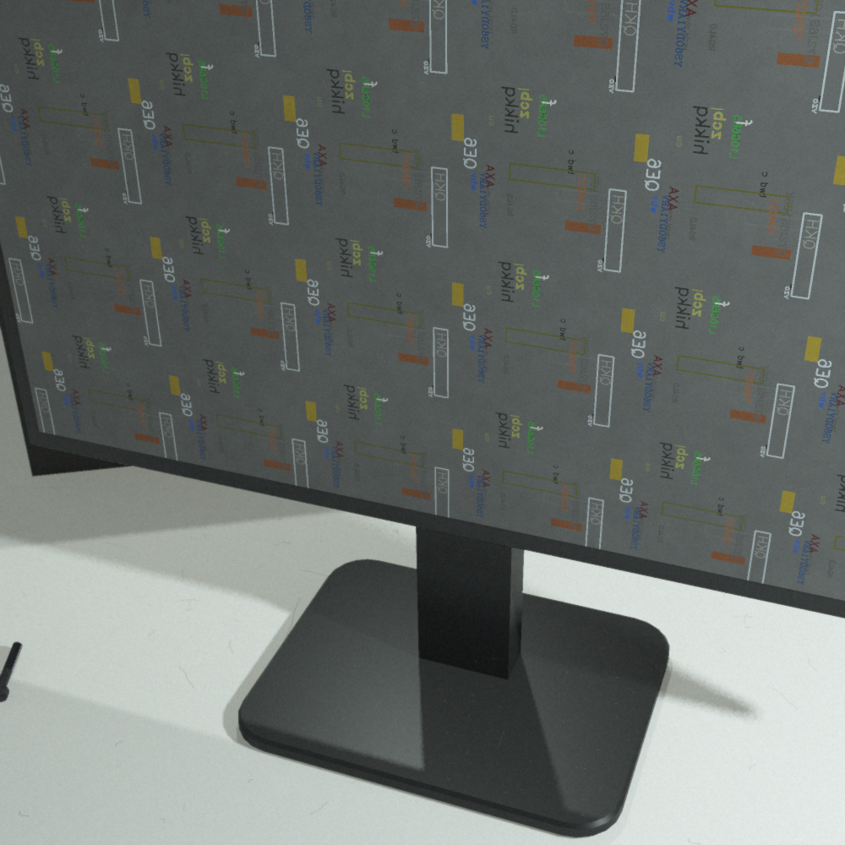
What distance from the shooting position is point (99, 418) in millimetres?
739

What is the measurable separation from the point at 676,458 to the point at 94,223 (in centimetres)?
31.9

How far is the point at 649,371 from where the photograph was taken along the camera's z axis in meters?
0.60

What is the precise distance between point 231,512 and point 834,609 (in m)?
0.43

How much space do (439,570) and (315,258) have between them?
19.5 cm

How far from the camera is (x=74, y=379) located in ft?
2.40

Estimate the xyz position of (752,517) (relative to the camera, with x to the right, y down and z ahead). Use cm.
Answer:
(15.8, 4.5, 61.7)

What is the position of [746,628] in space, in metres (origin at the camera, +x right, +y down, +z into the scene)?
(0.199, 0.126, 0.793)

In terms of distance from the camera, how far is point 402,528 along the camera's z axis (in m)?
0.88

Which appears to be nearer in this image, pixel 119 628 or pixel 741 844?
pixel 741 844

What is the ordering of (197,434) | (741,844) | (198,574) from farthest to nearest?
(198,574) > (197,434) > (741,844)

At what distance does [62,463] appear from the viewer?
3.093ft

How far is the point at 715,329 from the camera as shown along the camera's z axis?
574 millimetres

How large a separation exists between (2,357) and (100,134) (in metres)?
0.51

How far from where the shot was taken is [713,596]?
0.82m

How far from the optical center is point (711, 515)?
24.60 inches

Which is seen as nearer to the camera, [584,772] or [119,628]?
[584,772]
